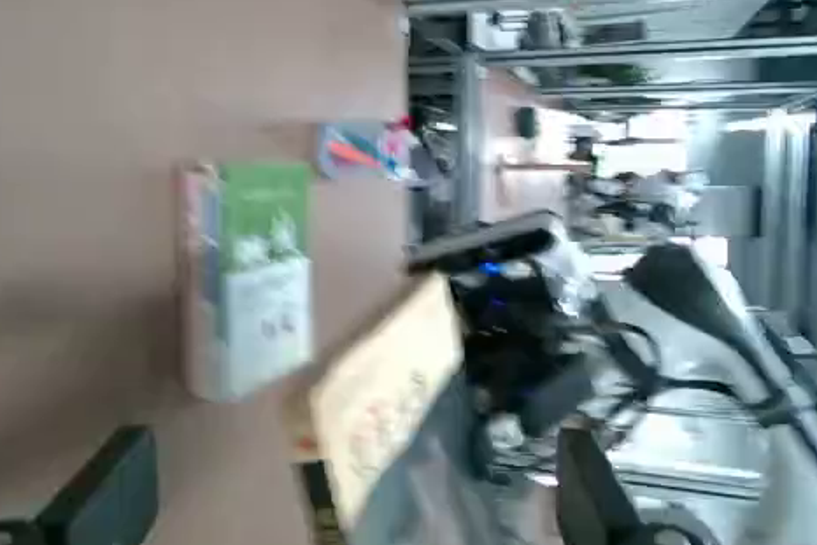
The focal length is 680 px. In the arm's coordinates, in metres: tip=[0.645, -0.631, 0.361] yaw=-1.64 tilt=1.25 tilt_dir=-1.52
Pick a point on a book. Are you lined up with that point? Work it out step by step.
Book: pixel (395, 470)
Where the gripper would land if lowered straight down: left of the picture
Error right in the picture ≈ 0.138 m
Error up in the picture ≈ -0.064 m
Picture right, in the arm's axes = (cos(yaw), sin(yaw)) = (cos(-1.64), sin(-1.64)) = (-0.069, -0.998)
Picture up, in the arm's axes = (-sin(yaw), cos(yaw)) = (0.998, -0.069)
Move = error right × picture right + error up × picture up = 0.138 × (-0.069, -0.998) + (-0.064) × (0.998, -0.069) = (-0.073, -0.133) m
Goal = tip + move = (0.645, -0.631) + (-0.073, -0.133) = (0.572, -0.764) m
Length of the move = √((-0.073)² + (-0.133)²) = 0.152 m
Lined up (within 0.02 m)? 0.152 ≥ 0.02, so no
